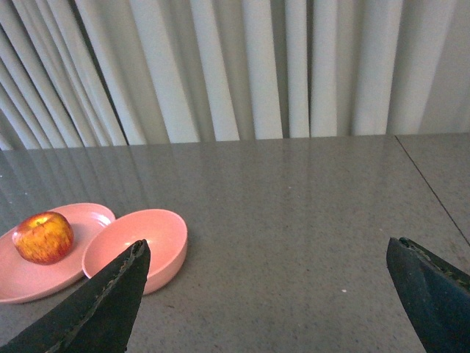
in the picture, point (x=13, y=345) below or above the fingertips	below
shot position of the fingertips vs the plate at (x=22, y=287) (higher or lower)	higher
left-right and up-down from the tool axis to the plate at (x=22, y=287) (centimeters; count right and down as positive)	[-30, 26]
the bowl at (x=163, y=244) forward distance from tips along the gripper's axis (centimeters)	24
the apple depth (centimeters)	40
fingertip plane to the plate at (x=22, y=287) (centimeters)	19
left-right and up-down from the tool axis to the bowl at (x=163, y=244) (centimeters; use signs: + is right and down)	[-11, 22]
